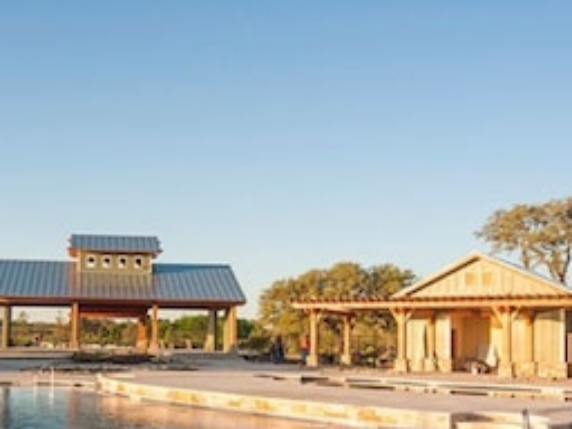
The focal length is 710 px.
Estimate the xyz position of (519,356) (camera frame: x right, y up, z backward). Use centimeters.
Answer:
(825, -533, -2771)

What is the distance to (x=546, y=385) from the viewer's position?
77.0ft

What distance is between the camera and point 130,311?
121 ft

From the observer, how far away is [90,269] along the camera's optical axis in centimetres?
3534

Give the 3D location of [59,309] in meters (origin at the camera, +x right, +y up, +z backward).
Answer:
(-11.81, -4.91, -35.41)

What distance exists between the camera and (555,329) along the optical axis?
27.5 m

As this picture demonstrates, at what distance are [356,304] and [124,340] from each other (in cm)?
2626

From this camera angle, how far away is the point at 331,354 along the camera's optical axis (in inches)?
1481

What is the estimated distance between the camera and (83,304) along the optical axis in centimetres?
3387

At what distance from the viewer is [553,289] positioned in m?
27.0

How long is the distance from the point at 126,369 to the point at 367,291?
18.1m

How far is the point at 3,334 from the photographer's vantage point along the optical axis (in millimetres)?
38167

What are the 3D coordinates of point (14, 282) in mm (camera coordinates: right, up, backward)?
(-13228, -3262, -32893)

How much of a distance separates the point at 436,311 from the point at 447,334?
3.15 ft

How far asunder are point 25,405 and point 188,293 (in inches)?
741

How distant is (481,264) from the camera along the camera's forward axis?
28911 millimetres
